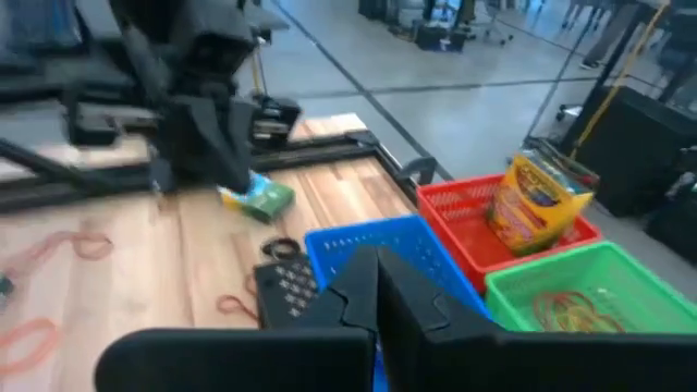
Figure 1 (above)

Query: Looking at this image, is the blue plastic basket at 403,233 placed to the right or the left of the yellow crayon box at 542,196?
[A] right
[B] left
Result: B
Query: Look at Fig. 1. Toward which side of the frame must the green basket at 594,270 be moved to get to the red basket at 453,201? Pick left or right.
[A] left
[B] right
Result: A
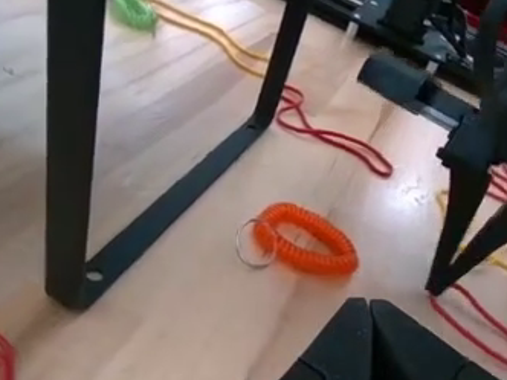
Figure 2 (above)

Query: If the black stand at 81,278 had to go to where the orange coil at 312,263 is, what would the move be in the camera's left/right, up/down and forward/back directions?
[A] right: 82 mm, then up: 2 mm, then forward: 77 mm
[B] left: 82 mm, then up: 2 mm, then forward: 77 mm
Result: A
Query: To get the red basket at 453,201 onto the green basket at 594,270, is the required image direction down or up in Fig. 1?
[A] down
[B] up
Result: A
